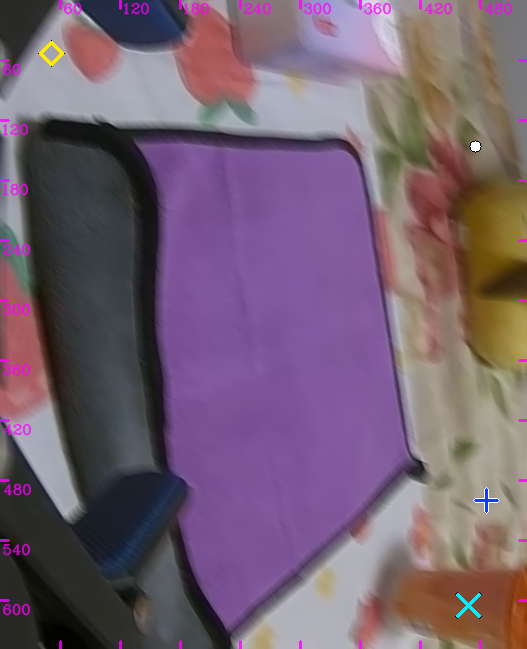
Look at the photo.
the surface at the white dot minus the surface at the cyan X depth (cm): 35.2
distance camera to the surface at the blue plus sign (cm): 77.8
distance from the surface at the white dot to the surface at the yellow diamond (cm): 67.3
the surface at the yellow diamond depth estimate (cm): 28.0
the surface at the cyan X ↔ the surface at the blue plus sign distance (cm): 33.2
